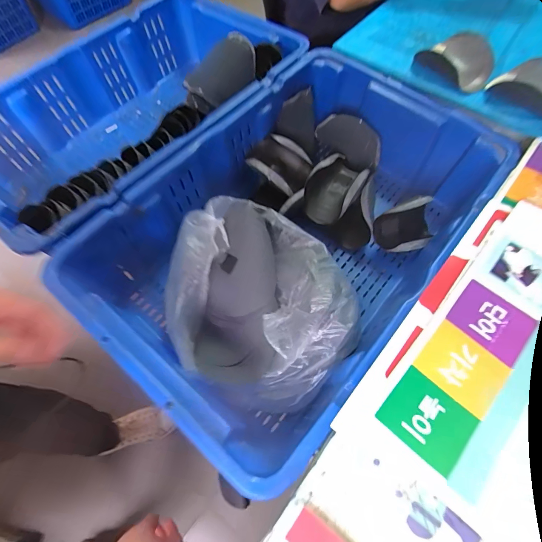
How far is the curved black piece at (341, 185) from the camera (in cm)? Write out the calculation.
Opposite edges: (346, 160), (309, 219)
True span ≈ 13.2 cm
Span in the image = √((346 - 309)² + (219 - 160)²) = 70 px
Focal length ≈ 340 px
Depth = focal length × true span / span in the image = 340 × 13.2 / 70 = 64.1 cm
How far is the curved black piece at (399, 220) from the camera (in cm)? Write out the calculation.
Opposite edges: (372, 234), (431, 234)
True span ≈ 10.8 cm
Span in the image = 431 - 372 = 59 px
Depth = focal length × true span / span in the image = 340 × 10.8 / 59 = 62.2 cm
